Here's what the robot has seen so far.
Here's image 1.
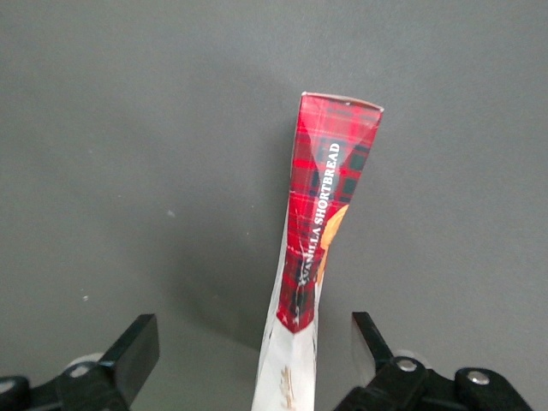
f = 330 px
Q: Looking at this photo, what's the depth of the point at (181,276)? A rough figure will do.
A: 11 inches
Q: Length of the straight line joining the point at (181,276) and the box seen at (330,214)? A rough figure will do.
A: 7 inches
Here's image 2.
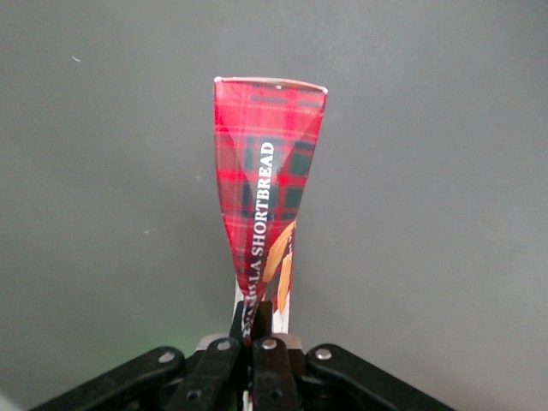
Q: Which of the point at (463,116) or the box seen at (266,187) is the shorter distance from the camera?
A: The box seen at (266,187)
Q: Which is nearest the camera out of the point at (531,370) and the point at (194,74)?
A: The point at (194,74)
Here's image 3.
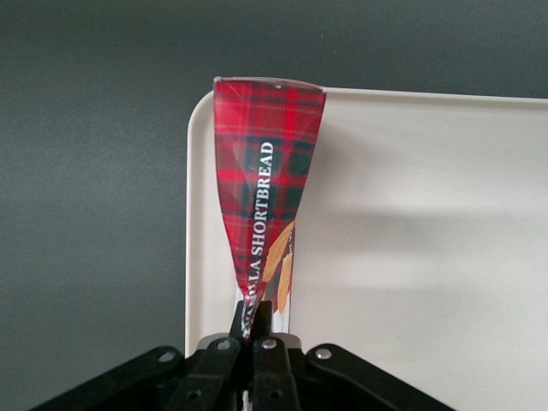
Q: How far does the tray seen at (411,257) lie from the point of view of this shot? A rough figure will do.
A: 10 inches
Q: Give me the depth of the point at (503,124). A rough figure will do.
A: 9 inches
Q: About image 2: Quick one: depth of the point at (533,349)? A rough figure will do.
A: 20 inches
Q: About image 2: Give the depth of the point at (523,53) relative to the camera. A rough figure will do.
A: 16 inches
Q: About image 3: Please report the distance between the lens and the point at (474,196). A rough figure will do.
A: 10 inches
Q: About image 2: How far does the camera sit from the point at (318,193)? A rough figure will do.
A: 18 inches
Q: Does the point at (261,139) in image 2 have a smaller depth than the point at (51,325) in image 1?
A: Yes
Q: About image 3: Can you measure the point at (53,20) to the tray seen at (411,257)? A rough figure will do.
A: 12 inches
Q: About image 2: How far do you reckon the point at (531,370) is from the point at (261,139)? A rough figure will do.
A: 25 inches
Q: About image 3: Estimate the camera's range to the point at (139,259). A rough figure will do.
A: 9 inches
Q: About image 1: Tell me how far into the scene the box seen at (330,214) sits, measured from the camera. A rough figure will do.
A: 7 inches
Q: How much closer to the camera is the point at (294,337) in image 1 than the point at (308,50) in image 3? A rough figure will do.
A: 2 inches
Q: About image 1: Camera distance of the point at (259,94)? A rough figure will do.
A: 10 inches
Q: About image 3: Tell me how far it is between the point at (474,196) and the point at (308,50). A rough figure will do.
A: 6 inches
